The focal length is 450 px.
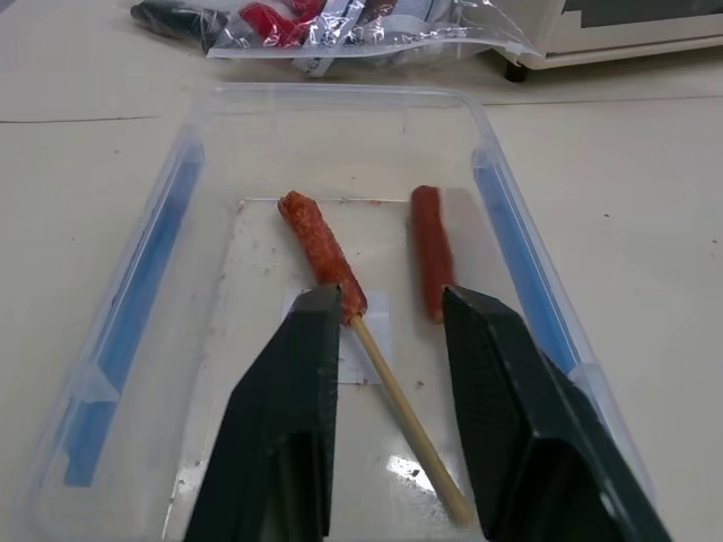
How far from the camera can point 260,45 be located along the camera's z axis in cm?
35.7

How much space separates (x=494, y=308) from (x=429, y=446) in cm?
9.9

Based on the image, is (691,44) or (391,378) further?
(691,44)

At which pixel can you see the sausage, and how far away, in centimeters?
[323,251], 21.3 centimeters

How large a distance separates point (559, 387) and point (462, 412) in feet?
0.076

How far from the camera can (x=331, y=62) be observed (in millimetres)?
334

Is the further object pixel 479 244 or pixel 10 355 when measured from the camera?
pixel 479 244

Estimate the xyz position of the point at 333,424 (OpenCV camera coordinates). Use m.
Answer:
(-0.004, 0.022, 0.064)

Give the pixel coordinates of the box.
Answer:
[340, 124]

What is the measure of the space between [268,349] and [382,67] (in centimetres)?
32.8

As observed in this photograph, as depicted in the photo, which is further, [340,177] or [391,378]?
[340,177]

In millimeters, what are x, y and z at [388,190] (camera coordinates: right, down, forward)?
(16, -49, 264)

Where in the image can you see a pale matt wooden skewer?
[410,421]

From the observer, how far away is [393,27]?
12.69 inches

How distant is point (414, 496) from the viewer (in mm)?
150

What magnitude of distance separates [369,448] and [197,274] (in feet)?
0.380

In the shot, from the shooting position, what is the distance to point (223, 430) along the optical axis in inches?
2.34

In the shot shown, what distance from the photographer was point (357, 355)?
0.186 metres

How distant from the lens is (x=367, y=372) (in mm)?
181

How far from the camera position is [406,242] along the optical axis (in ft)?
0.771
